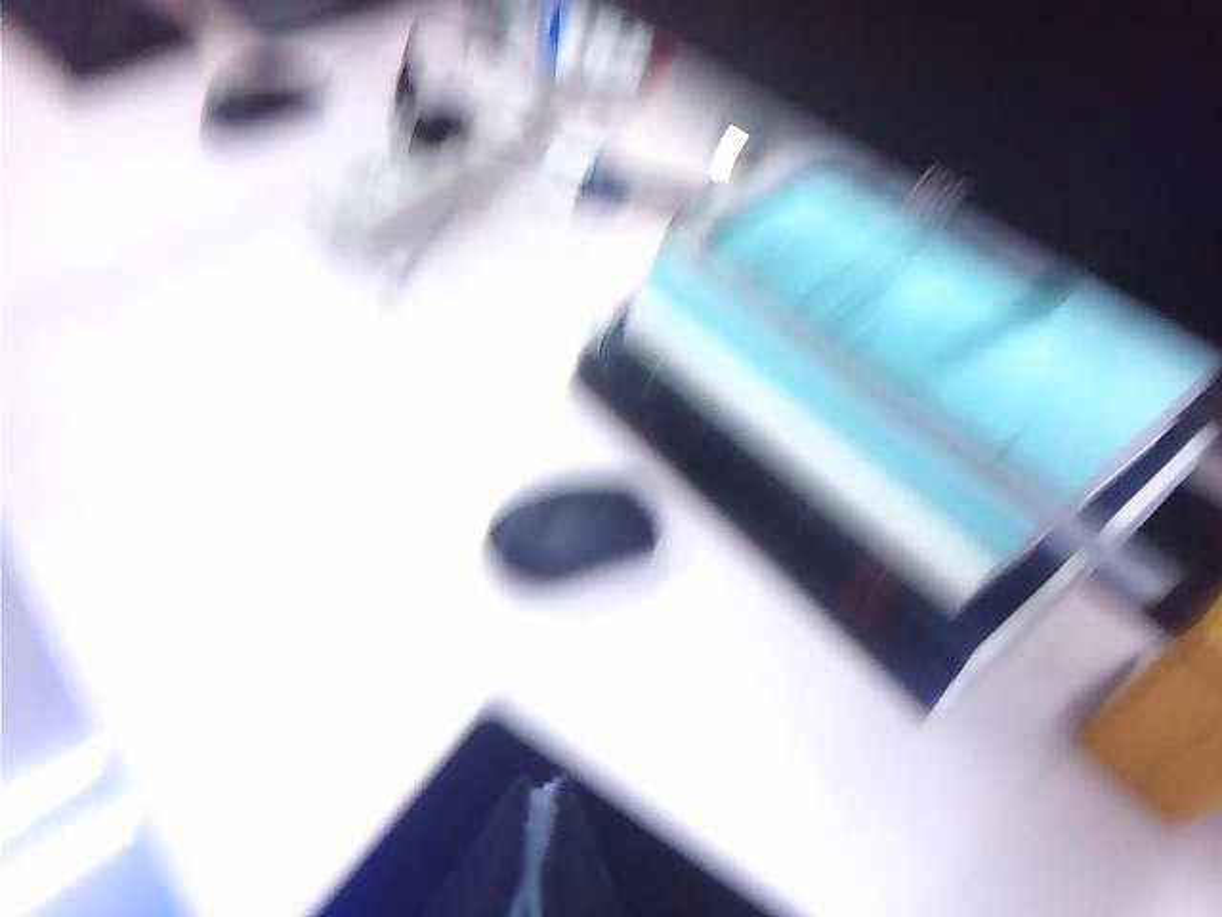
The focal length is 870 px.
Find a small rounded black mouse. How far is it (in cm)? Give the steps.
Location: (575, 532)
Edges: (496, 549), (646, 512)
Span in pixels = √((646 - 496)² + (549 - 512)²) = 154 px
Actual span ≈ 8.5 cm
Distance = focal length × actual span / span in pixels = 870 × 8.5 / 154 = 48.0 cm
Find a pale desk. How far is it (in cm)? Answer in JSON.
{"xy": [251, 480], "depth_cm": 53.1}
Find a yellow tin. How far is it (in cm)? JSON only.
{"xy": [1163, 717], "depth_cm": 36.4}
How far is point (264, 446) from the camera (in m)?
0.55
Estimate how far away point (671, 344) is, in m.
0.51
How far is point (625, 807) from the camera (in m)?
0.41
